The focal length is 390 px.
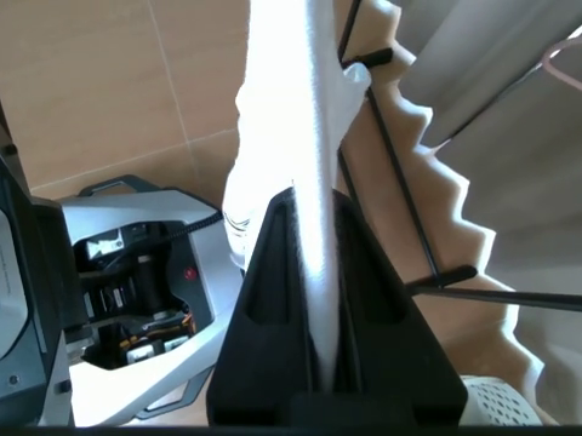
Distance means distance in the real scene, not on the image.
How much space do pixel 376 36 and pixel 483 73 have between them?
1.423 ft

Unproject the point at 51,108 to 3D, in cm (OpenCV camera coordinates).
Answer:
(-72.7, -33.3, 115.4)

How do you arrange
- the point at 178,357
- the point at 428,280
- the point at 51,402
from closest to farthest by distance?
1. the point at 51,402
2. the point at 178,357
3. the point at 428,280

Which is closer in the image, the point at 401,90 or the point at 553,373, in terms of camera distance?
the point at 553,373

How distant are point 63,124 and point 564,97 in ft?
4.185

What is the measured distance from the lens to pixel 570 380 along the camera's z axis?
0.910m

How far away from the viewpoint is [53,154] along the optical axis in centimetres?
114.1

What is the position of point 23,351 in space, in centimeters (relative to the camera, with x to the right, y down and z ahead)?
(-21.9, 11.0, 31.0)

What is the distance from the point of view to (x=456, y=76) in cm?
101.9

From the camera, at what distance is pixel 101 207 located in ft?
3.091

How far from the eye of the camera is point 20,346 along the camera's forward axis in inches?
12.21

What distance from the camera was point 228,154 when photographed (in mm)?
1173

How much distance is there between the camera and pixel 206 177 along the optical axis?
115.7 cm

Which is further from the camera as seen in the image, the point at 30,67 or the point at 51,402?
the point at 30,67

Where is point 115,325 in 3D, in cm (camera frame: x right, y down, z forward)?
(-42.9, 26.3, 93.9)

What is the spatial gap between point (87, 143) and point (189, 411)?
2.740 ft

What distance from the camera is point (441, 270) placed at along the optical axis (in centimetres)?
118.2

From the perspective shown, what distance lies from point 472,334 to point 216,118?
3.286 feet

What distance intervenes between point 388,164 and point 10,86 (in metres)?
1.186

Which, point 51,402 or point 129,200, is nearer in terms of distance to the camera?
point 51,402

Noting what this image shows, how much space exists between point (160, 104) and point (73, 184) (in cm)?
35.3

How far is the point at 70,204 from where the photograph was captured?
3.137 feet

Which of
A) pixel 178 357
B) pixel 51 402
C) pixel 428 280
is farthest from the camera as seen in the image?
pixel 428 280
